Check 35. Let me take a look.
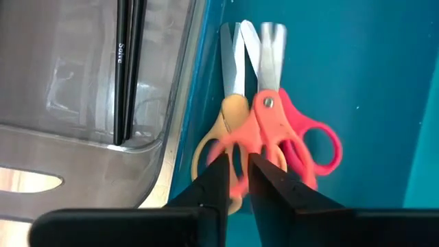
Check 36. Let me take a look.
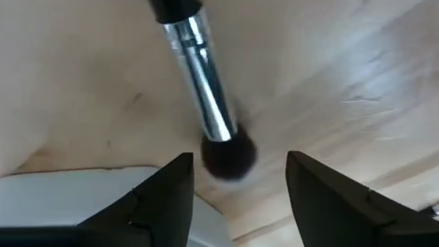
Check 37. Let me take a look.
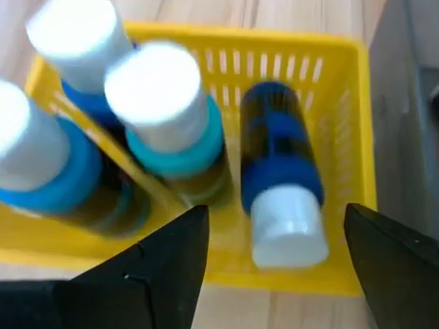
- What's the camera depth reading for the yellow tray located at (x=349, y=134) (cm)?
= 13.8
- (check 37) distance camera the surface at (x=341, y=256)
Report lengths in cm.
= 11.9
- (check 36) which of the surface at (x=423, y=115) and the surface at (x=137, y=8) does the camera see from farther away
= surface at (x=423, y=115)
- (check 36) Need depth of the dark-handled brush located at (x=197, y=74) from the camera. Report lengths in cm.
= 8.4
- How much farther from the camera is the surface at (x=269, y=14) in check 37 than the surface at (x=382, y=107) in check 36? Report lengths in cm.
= 10.5
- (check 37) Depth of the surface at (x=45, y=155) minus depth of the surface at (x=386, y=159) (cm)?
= -7.2
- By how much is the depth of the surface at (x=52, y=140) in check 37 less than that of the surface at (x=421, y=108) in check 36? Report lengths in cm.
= 2.4
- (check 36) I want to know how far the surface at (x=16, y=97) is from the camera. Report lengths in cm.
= 9.6
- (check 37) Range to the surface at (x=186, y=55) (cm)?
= 9.1
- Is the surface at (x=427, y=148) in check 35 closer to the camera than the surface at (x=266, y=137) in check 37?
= Nope.
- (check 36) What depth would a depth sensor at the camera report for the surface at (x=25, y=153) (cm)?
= 11.5
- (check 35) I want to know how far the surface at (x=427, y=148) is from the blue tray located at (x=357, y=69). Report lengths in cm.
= 8.0
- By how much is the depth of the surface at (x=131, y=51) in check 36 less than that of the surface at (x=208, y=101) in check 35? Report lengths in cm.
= 6.2
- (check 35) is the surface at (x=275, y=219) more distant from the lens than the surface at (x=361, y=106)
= Nope.
